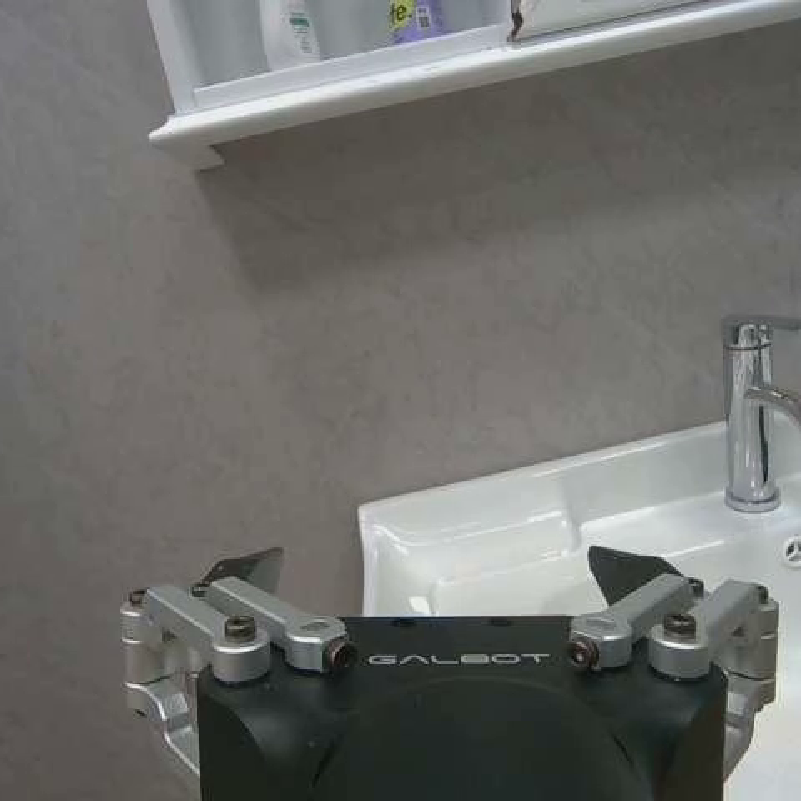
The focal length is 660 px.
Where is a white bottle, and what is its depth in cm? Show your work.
Pixel: (291, 42)
Opposite edges: (263, 36), (312, 26)
Size in the image = √((312 - 263)² + (36 - 26)²) = 50 px
Actual size ≈ 4.1 cm
Depth = focal length × actual size / size in the image = 660 × 4.1 / 50 = 54.1 cm
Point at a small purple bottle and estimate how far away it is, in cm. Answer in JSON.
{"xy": [413, 25], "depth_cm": 53.2}
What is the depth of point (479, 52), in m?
0.52
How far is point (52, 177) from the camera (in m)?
0.62
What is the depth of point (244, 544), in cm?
70.9
